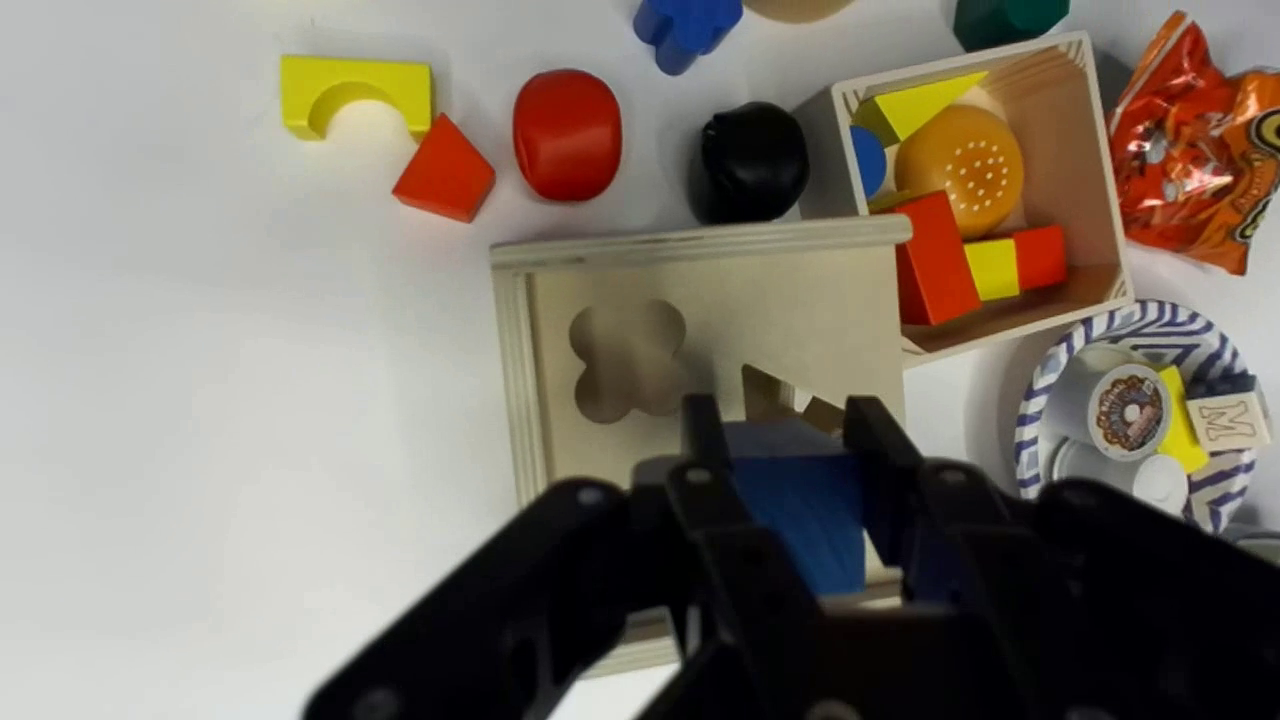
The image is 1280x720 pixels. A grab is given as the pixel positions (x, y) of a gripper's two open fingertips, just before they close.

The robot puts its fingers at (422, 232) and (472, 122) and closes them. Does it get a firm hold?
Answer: Yes

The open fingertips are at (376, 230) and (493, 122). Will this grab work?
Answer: Yes

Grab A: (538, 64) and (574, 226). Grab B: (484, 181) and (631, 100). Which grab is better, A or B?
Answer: A

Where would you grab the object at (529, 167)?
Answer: [[489, 140], [635, 150]]

